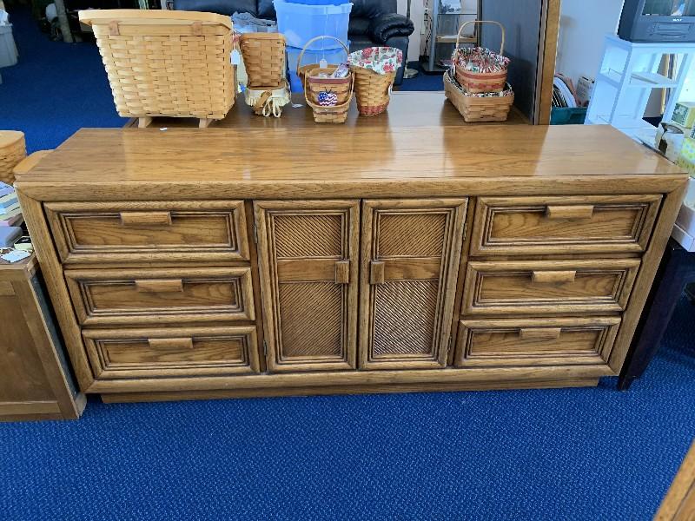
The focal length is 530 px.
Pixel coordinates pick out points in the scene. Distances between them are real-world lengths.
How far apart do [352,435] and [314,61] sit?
4.57ft

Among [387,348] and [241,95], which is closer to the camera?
[387,348]

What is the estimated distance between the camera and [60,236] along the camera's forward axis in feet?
4.25

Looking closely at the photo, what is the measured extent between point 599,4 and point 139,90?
10.8 feet

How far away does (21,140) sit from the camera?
169 cm

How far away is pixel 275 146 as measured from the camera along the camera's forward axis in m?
1.45

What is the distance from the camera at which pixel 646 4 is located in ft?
9.24

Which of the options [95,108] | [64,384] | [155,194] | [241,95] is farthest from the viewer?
[95,108]

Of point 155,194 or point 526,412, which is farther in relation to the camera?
point 526,412

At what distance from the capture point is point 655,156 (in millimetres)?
1428

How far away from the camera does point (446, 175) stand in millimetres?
1292

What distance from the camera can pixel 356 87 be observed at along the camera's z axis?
1659mm

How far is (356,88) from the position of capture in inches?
65.4

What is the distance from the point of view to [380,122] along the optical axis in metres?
1.65

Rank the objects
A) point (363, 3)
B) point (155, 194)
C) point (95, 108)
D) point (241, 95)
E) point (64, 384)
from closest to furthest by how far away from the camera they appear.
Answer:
1. point (155, 194)
2. point (64, 384)
3. point (241, 95)
4. point (95, 108)
5. point (363, 3)

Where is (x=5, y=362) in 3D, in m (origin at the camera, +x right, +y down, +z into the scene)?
(-0.92, 0.28, 1.42)

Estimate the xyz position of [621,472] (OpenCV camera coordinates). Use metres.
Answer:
(0.74, 0.58, 1.43)

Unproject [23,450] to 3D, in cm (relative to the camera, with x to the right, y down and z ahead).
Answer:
(-90, 53, 147)

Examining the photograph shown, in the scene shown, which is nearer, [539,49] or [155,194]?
[155,194]

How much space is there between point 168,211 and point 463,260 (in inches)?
30.2

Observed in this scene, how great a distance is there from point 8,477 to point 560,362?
1.59 metres

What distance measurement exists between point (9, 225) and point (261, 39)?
90cm

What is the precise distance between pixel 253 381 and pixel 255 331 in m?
0.18
